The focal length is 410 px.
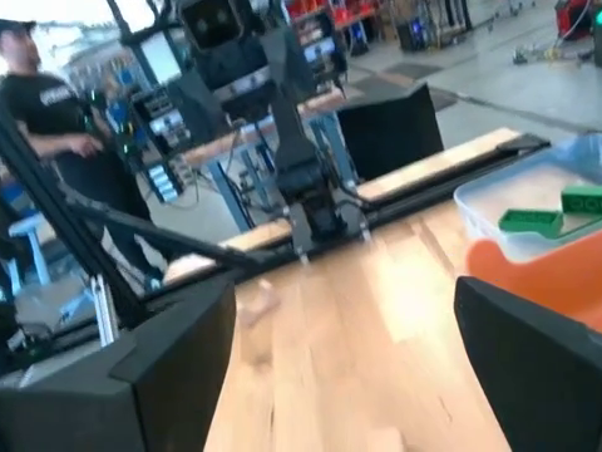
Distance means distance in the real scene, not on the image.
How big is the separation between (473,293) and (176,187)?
1.95m

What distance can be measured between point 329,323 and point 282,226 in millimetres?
312

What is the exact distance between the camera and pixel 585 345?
66 millimetres

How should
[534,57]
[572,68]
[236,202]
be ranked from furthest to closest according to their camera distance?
[534,57]
[572,68]
[236,202]

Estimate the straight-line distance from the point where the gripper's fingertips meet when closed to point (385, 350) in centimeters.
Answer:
34.5

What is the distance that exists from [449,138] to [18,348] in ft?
9.49

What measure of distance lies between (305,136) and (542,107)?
2.87m

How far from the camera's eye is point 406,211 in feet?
2.11

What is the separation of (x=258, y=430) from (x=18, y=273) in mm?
2415

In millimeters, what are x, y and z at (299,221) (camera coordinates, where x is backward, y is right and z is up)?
(-700, -3, 8)

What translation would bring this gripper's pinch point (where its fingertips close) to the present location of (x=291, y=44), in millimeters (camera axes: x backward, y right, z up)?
(-237, -22, 173)

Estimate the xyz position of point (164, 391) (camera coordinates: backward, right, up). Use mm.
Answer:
(-65, -22, -26)

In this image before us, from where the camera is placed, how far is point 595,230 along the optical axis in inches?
13.66

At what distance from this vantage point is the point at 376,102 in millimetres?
2395

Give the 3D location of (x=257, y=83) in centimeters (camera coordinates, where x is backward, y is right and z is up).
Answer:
(-37.1, -3.9, 13.1)

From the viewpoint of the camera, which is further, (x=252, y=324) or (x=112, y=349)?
(x=252, y=324)

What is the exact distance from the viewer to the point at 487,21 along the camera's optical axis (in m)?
5.46

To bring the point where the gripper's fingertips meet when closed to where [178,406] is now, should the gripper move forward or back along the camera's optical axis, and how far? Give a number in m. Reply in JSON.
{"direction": "back", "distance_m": 0.039}

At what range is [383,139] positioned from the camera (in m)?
2.48

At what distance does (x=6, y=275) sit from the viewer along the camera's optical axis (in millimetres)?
2272

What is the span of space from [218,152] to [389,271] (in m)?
1.41

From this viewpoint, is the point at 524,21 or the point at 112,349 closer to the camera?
the point at 112,349

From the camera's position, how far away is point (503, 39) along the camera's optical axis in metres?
4.88

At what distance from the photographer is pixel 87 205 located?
60.3cm

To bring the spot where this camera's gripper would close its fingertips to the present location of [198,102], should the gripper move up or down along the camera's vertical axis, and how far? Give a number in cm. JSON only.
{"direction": "up", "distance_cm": 12.7}

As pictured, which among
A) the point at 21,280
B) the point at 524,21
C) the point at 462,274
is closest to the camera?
the point at 462,274

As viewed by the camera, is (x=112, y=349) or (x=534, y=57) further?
(x=534, y=57)
